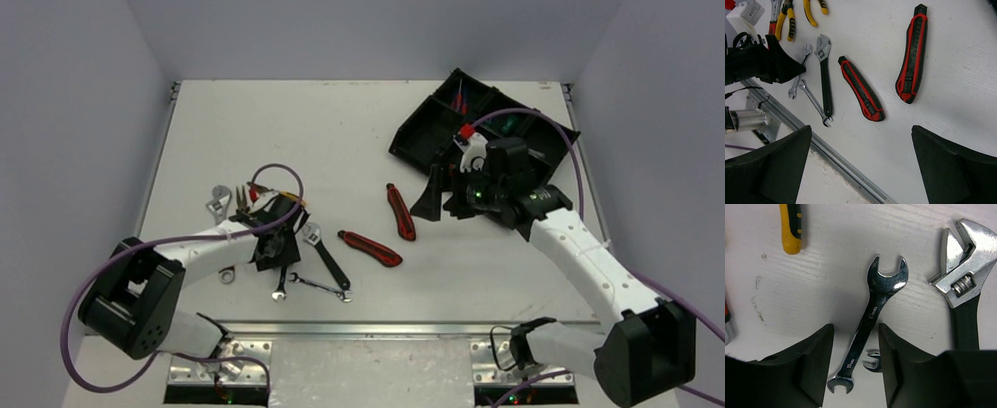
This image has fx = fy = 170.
<question>In terms of distance from the camera, does the spot at pixel x=877, y=252 exceed the spot at pixel x=980, y=341?
(A) Yes
(B) No</question>
<answer>B</answer>
<question>How far apart are the silver open-ended wrench at x=873, y=319 and the black-handled adjustable wrench at x=965, y=289 in real space, point to point?
(A) 3.4 cm
(B) 7.5 cm
(C) 16.2 cm
(D) 35.3 cm</question>
<answer>B</answer>
<question>What's the camera depth reading for the spot at pixel x=735, y=214?
(A) 37.2 cm
(B) 19.9 cm
(C) 10.7 cm
(D) 69.5 cm</question>
<answer>C</answer>
